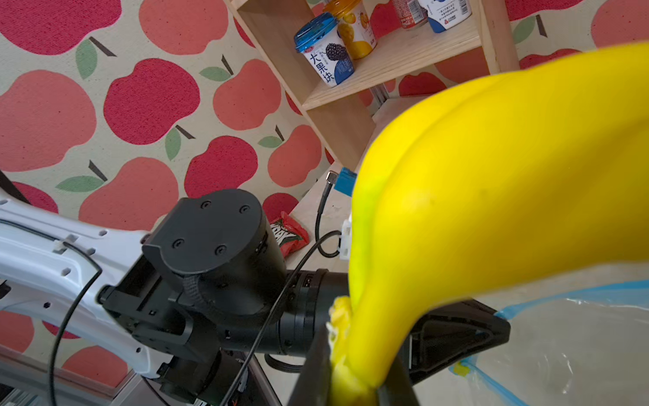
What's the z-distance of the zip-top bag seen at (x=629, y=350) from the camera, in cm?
Looking through the camera, the zip-top bag seen at (x=629, y=350) is about 26.6cm away.
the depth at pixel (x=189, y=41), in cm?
Pixel (x=189, y=41) is at a depth of 65.6cm.
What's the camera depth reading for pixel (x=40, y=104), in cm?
Pixel (x=40, y=104) has a depth from the camera of 56.4cm.
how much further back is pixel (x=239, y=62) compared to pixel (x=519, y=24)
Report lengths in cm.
The offset in depth of pixel (x=239, y=62) relative to pixel (x=519, y=24) is 20.1cm.
